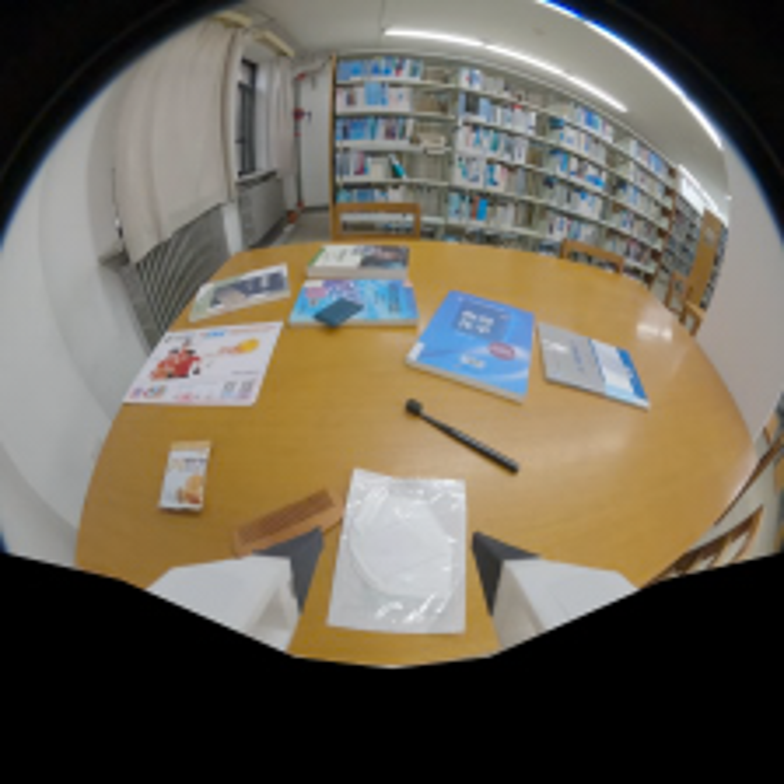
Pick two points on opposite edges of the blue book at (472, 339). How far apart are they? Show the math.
Actual span ≈ 19.9 cm
Opposite edges: (429, 325), (529, 359)
Apparent span = √((529 - 429)² + (359 - 325)²) = 106 px
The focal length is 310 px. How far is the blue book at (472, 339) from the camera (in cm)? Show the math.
Depth = focal length × actual span / apparent span = 310 × 19.9 / 106 = 58.2 cm
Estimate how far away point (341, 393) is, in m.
0.46
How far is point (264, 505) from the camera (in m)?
0.33
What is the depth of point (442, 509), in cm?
33.6
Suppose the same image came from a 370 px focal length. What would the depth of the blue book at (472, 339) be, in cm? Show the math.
Depth = focal length × actual span / apparent span = 370 × 19.9 / 106 = 69.5 cm
